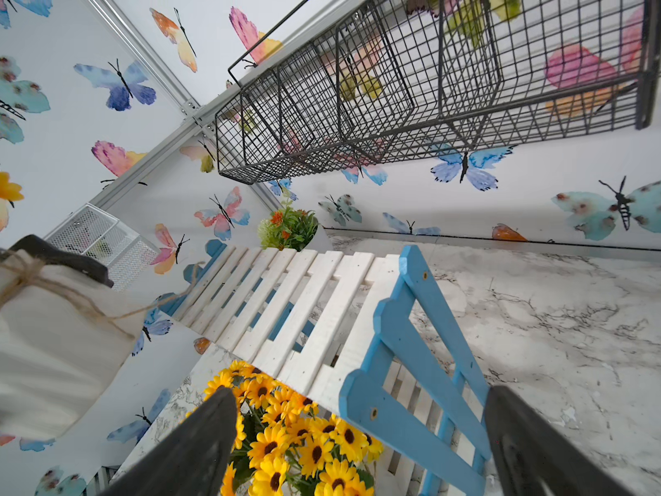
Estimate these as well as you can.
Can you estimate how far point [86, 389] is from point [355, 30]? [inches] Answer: roughly 16.7 inches
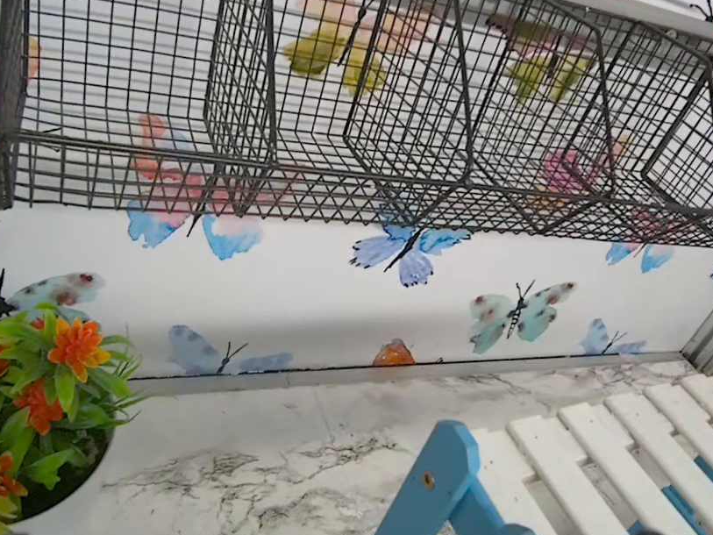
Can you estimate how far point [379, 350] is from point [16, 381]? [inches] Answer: roughly 16.7 inches
